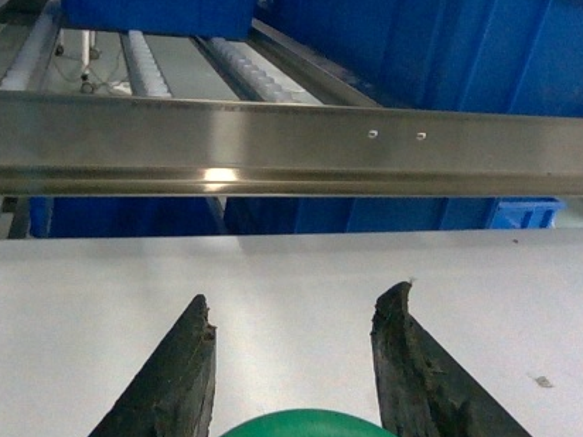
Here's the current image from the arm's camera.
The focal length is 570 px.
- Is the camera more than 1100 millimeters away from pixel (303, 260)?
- No.
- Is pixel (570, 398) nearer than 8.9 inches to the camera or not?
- No.
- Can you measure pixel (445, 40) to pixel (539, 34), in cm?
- Roughly 10 centimeters.
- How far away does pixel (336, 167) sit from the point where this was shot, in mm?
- 584 millimeters.
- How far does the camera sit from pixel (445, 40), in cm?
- I'd estimate 60 centimeters.
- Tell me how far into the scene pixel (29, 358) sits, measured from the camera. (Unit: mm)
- It's about 451 millimeters away.
